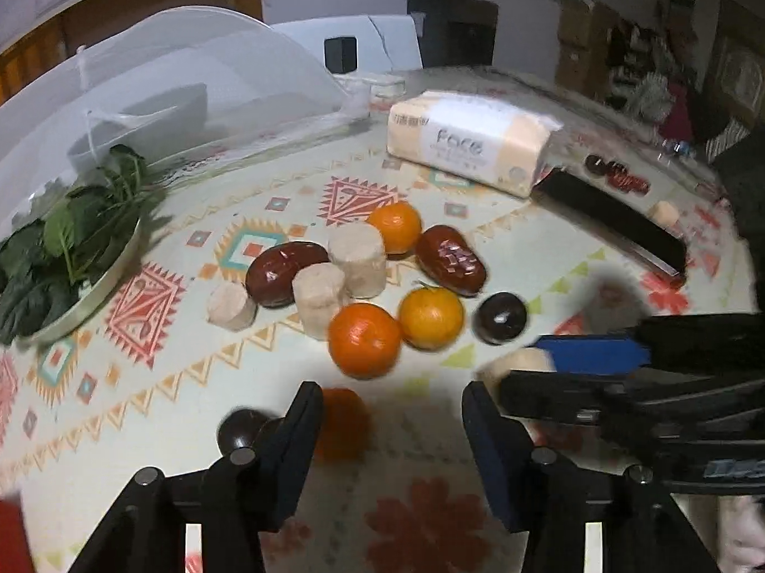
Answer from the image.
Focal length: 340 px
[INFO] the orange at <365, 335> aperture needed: 33 mm
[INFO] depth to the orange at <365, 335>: 149 mm
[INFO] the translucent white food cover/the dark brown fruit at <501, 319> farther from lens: The translucent white food cover
